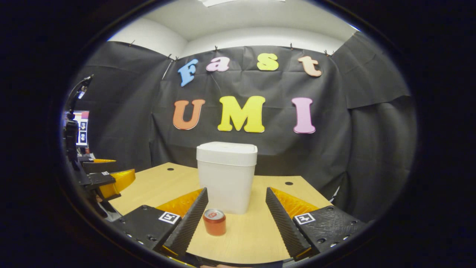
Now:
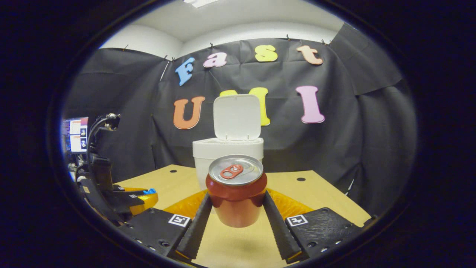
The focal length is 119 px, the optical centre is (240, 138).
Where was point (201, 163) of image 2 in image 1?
[203, 166]
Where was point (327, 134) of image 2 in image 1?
[316, 144]
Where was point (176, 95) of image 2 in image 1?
[177, 95]
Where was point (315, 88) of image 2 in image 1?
[310, 100]
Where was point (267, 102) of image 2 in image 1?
[264, 111]
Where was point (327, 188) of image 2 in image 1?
[311, 193]
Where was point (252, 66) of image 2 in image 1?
[253, 73]
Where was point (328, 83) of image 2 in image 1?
[324, 96]
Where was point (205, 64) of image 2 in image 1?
[208, 67]
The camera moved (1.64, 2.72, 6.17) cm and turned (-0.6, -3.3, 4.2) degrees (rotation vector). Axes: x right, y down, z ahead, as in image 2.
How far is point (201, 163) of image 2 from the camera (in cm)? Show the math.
Match in image 1: (203, 166)
Lens distortion: too large to triangulate
Estimated depth ≈ 30.9 cm
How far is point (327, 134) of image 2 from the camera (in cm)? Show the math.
Match in image 1: (316, 144)
Lens distortion: too large to triangulate
Estimated depth ≈ 65.5 cm
